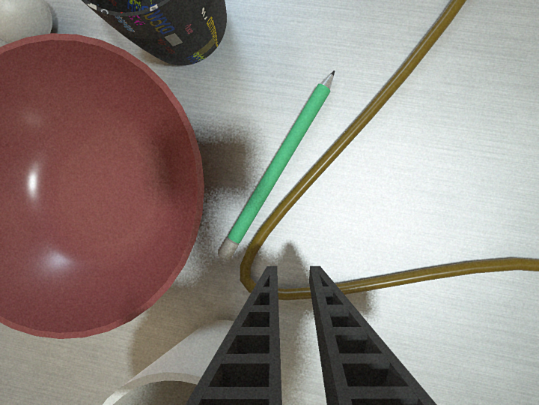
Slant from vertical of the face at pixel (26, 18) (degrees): 26 degrees
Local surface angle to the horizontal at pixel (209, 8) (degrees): 87 degrees
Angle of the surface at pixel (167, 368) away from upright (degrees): 8 degrees
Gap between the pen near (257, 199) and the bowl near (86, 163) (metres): 0.024 meters
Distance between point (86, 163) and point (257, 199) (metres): 0.106 meters
